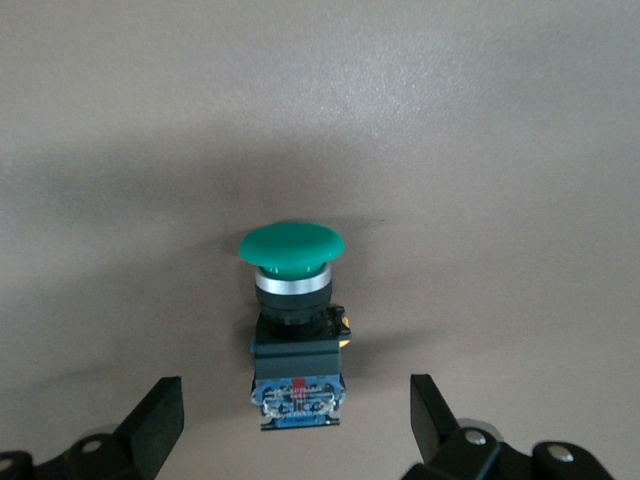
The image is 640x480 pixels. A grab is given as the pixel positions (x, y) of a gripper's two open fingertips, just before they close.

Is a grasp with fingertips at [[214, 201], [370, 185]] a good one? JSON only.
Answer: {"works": false, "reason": "misses"}

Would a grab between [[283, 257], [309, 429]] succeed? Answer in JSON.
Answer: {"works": false, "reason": "finger_hits_object"}

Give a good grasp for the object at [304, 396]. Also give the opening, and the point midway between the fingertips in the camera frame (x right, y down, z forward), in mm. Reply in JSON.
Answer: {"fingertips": [[228, 321], [371, 311]], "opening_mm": 62, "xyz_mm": [-9, 32, 167]}

